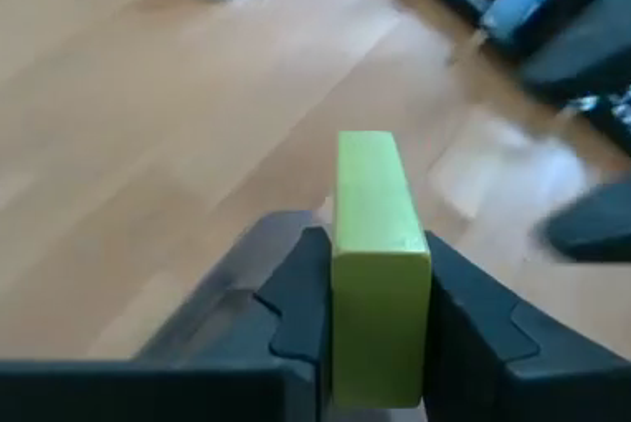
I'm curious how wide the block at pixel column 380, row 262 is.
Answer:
15 millimetres
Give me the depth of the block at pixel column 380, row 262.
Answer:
80 millimetres
